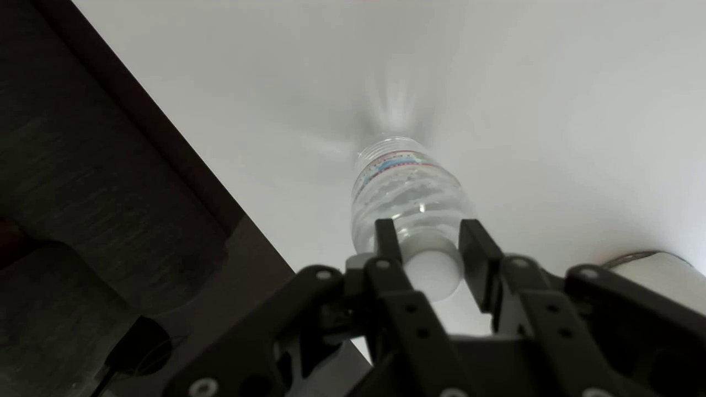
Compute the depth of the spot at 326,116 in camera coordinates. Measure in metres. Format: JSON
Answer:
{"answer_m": 0.333}
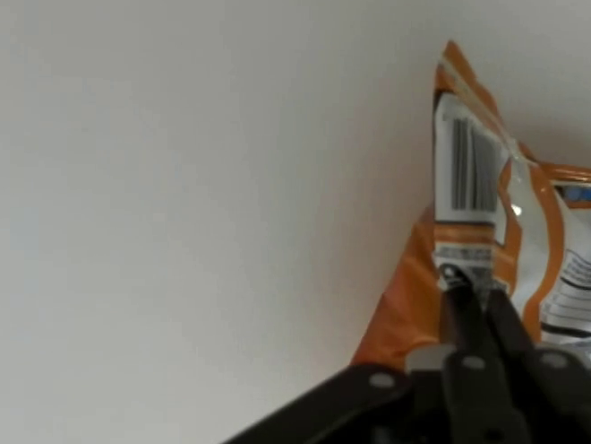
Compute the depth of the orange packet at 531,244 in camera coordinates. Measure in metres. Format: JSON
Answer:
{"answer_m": 0.179}
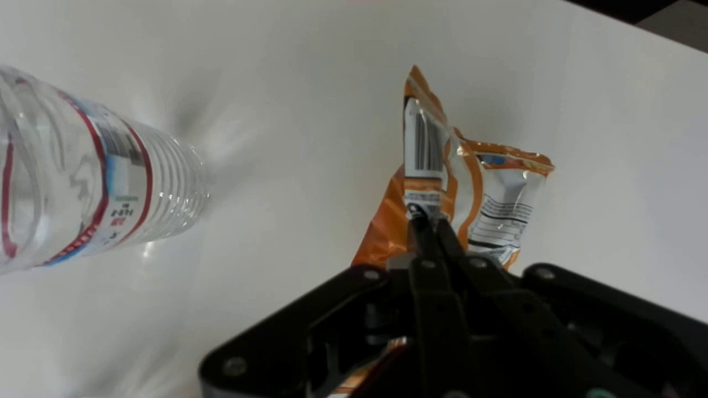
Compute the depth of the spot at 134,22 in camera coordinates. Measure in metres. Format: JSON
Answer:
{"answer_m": 0.260}
